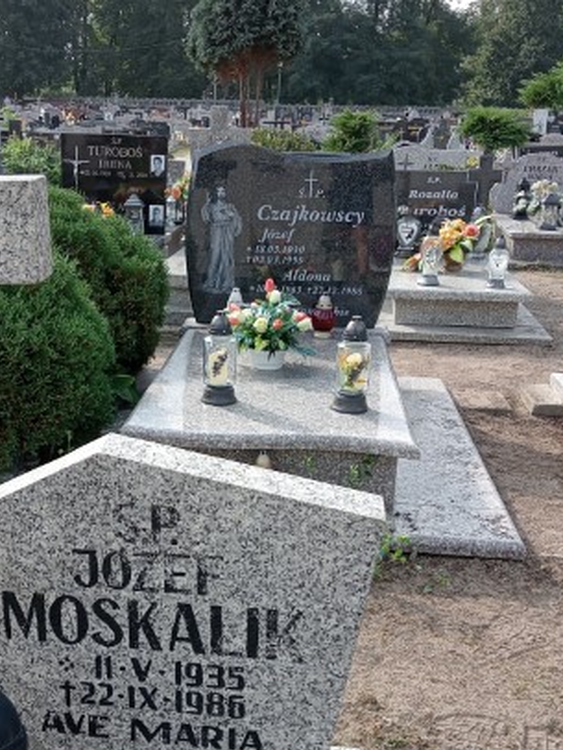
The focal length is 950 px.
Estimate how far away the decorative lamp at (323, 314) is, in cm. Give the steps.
Edge pixels: (323, 294), (323, 335)
Actual span ≈ 20.2 cm
Apparent span = 335 − 294 = 41 px
Depth = focal length × actual span / apparent span = 950 × 20.2 / 41 = 468.0 cm
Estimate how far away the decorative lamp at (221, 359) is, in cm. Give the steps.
Edge pixels: (219, 311), (219, 406)
Actual span ≈ 35.2 cm
Apparent span = 406 − 311 = 95 px
Depth = focal length × actual span / apparent span = 950 × 35.2 / 95 = 352.0 cm
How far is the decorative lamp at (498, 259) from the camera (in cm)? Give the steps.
Edge pixels: (501, 236), (494, 288)
Actual span ≈ 36.0 cm
Apparent span = √((501 − 494)² + (288 − 236)²) = 52 px
Depth = focal length × actual span / apparent span = 950 × 36.0 / 52 = 657.7 cm
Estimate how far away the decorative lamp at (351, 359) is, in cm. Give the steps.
Edge pixels: (355, 316), (349, 414)
Actual span ≈ 35.5 cm
Apparent span = √((355 − 349)² + (414 − 316)²) = 98 px
Depth = focal length × actual span / apparent span = 950 × 35.5 / 98 = 344.1 cm
